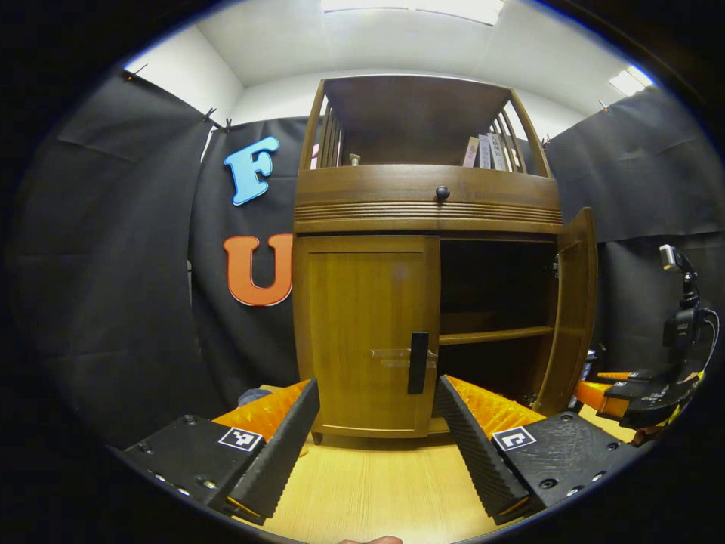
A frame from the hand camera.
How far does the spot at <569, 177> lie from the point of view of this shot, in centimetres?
approx. 76.3 centimetres

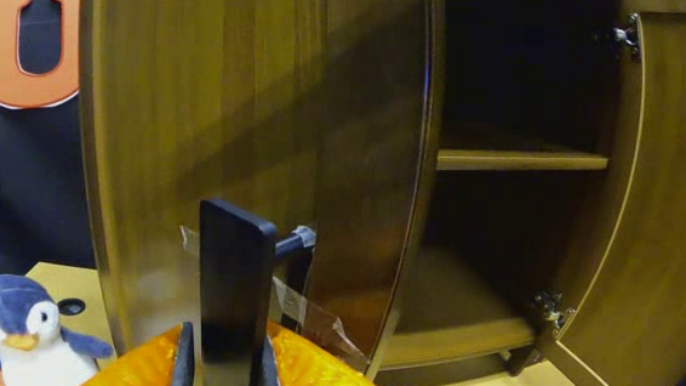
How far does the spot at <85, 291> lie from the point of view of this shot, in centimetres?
approx. 60.6 centimetres

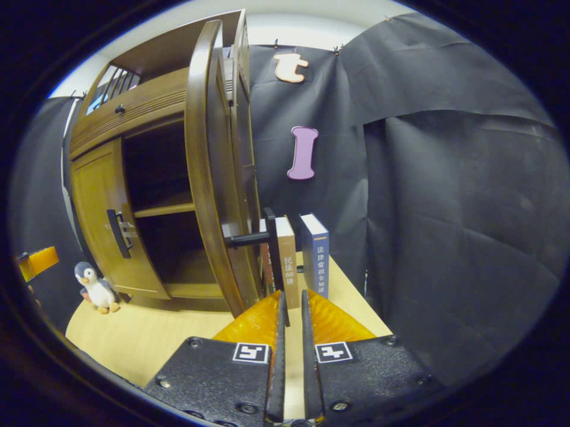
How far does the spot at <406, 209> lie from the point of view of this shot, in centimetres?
approx. 51.8 centimetres

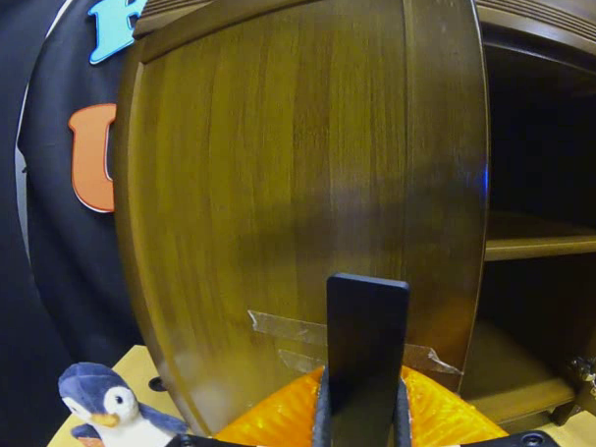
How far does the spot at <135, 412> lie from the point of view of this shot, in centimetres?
approx. 28.3 centimetres

